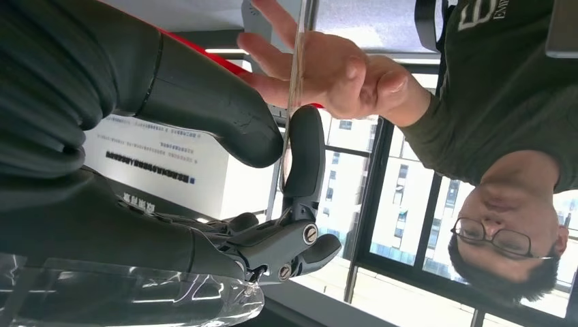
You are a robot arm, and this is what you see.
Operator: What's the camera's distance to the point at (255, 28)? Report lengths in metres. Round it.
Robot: ~1.3 meters.
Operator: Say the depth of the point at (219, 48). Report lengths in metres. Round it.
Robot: ~3.0 meters.
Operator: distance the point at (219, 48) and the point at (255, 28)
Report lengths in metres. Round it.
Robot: ~1.8 meters.
